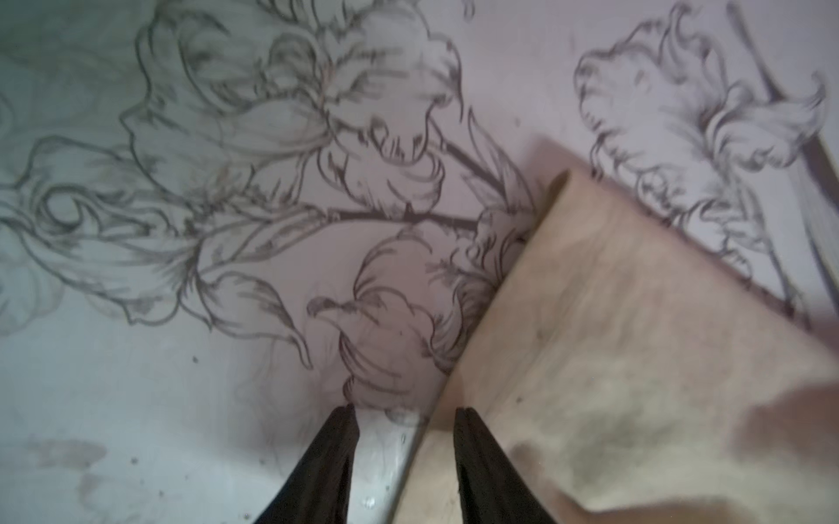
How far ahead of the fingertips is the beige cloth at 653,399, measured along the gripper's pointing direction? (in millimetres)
It's 9 millimetres.

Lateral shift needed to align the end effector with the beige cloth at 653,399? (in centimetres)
Roughly 8.7 centimetres right for the beige cloth at 653,399.

